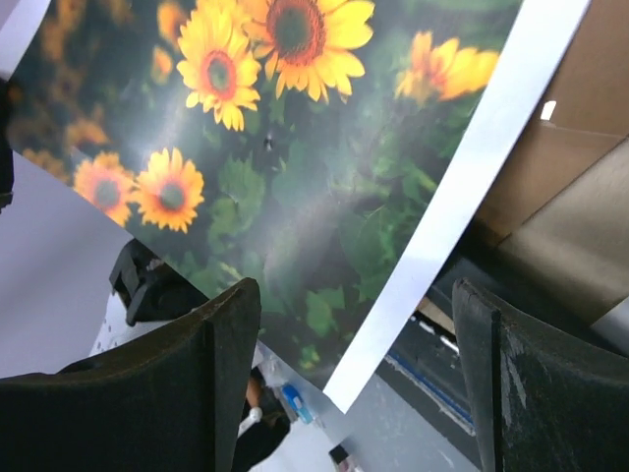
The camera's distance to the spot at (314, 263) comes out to two hundred two millimetres.
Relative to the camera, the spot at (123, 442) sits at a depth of sixty-seven millimetres.
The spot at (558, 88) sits one hundred twelve millimetres from the camera.
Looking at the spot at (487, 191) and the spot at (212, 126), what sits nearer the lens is the spot at (487, 191).
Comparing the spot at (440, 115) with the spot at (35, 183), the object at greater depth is the spot at (35, 183).
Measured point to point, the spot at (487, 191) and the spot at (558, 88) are forty-eight millimetres apart.
